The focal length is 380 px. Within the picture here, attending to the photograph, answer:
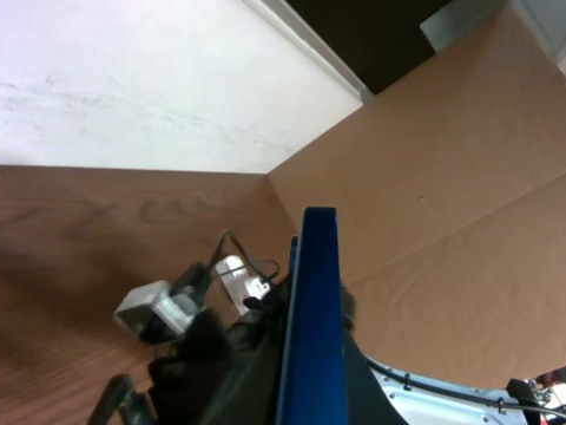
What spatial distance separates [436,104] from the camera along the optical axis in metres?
0.927

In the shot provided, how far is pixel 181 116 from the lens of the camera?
0.619m

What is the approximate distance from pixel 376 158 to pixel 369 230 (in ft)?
0.642

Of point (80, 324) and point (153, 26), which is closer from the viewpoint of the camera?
point (153, 26)

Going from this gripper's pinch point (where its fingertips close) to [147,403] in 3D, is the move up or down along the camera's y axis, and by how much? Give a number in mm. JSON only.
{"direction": "down", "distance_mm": 128}

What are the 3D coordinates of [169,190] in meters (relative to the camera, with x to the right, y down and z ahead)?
(-0.219, -0.042, 0.761)

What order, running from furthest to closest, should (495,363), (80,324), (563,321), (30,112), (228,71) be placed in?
(495,363), (563,321), (228,71), (80,324), (30,112)

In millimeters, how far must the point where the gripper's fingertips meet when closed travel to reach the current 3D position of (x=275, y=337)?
13

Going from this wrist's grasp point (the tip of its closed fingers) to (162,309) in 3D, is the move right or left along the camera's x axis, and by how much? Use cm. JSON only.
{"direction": "left", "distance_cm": 9.3}

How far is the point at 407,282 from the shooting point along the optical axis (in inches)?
39.33

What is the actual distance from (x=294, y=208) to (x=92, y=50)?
30.62 inches

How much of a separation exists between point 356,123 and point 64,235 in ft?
2.465

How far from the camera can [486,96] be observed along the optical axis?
34.34 inches

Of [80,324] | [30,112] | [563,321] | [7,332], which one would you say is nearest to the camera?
[7,332]

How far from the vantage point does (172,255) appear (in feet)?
2.212

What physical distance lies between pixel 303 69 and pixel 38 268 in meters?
0.493

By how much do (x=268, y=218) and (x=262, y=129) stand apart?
0.290m

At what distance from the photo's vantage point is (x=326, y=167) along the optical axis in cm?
108.0

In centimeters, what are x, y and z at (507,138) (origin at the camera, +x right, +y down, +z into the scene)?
(53.0, -17.4, 86.0)

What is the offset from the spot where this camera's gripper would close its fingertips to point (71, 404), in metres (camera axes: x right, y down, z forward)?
(-0.233, 0.172, 0.331)

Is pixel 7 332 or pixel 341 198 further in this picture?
pixel 341 198

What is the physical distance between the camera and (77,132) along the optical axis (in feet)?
1.720

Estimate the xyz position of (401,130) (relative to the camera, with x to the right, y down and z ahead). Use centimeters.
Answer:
(30.8, -21.3, 97.3)

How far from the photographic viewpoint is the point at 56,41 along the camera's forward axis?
1.238ft

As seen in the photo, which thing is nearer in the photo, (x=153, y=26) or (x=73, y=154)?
(x=153, y=26)

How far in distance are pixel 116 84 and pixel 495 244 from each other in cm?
86.2

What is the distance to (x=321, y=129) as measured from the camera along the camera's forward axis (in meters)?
1.027
